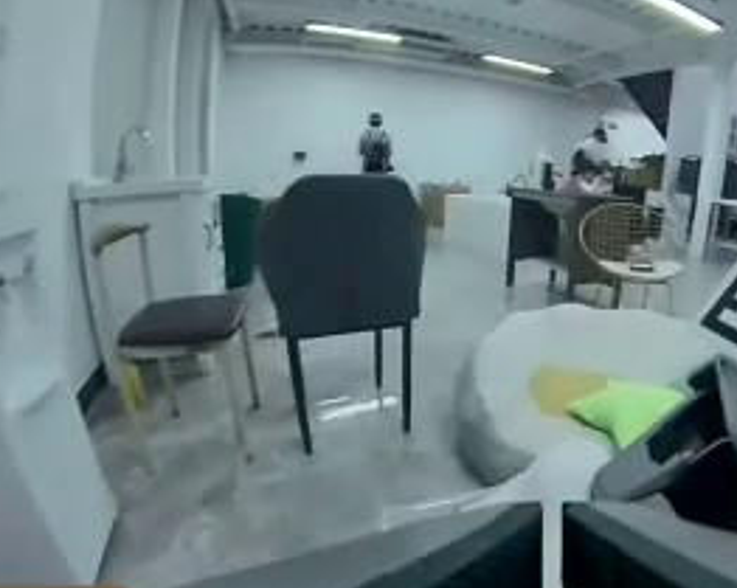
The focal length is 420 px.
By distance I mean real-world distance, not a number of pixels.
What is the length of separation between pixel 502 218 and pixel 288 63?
11.168 ft

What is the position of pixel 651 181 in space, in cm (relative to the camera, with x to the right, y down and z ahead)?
(339.8, -146.3, 433.8)

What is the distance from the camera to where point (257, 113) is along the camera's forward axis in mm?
5186

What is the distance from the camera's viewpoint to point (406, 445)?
1337mm

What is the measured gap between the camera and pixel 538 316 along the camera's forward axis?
1.470 m

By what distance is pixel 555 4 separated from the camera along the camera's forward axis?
12.154 ft

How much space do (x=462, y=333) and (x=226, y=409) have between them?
1.183 meters

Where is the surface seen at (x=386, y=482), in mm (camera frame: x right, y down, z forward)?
(28, 531, 1181)

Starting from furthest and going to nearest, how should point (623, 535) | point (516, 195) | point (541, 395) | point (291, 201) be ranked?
1. point (516, 195)
2. point (541, 395)
3. point (291, 201)
4. point (623, 535)

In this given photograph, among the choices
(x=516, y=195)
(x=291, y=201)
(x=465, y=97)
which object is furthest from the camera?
(x=465, y=97)

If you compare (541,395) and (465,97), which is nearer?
(541,395)

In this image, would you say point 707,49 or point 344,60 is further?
point 344,60

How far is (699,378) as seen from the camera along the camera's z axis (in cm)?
18.5

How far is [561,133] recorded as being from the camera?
5.042 meters

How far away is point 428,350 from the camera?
6.626ft

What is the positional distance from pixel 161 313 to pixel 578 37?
18.031ft

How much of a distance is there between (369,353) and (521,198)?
1543 millimetres

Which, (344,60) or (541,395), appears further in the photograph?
(344,60)

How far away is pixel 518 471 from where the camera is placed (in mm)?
1017

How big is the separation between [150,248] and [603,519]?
1.646 meters

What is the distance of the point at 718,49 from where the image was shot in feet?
10.417

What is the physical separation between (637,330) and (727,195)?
4.039 metres

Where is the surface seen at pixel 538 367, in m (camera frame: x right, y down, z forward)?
(0.530, 0.242, 1.273)
